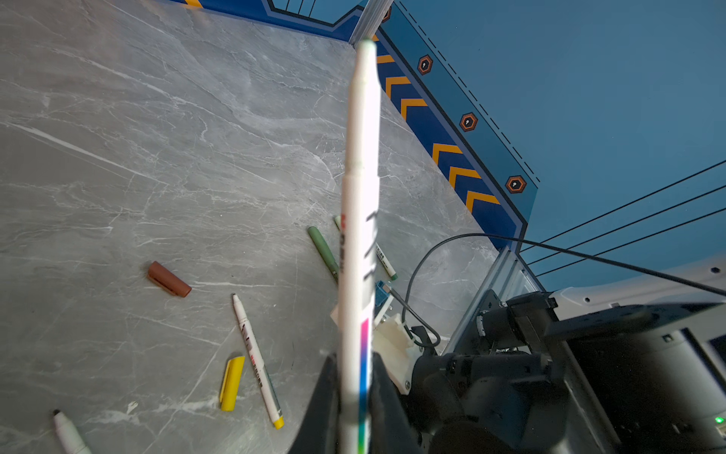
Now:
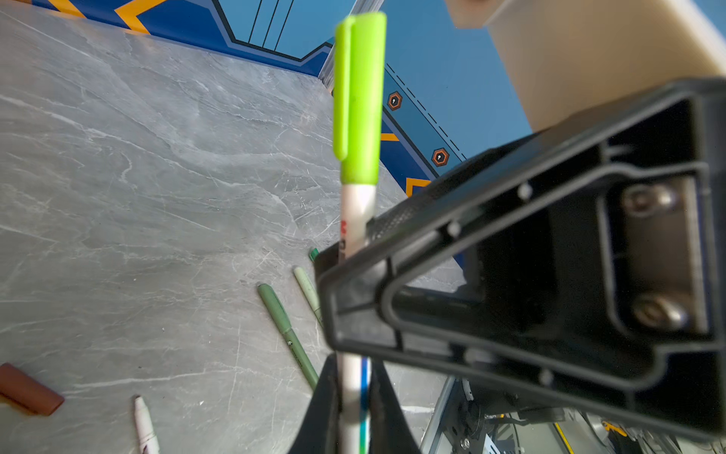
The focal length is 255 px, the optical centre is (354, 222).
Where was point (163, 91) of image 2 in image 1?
[221, 62]
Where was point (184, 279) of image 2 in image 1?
[254, 218]
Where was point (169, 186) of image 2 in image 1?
[235, 145]
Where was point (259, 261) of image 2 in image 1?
[307, 209]
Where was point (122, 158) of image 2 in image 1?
[200, 121]
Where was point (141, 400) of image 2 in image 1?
[236, 296]
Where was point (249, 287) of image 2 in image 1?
[301, 228]
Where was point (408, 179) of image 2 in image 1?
[435, 145]
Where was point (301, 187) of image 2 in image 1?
[338, 149]
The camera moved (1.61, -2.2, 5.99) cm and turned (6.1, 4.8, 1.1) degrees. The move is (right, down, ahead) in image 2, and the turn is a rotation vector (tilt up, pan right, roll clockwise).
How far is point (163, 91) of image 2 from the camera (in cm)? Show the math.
Match in image 1: (221, 62)
Lens distortion: small, but non-square pixels can throw off triangulation
Depth by eye ≈ 37.7 cm
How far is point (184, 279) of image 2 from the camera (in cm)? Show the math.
Match in image 1: (254, 218)
Lens distortion: small
With the camera's turn undone = (254, 218) rotated by (-6.1, -4.8, -1.1) degrees = (228, 248)
Disparity in x = 228 − 184 = 44 px
Pixels from centre = 228 − 354 = -126 px
Depth = (focal length × move right − pixels from centre × move ahead) / disparity = (255 × 1.61 − (-126) × 5.99) / 44 = (410.55 − (-754.74)) / 44 = 1165.29 / 44 = 26.5 cm
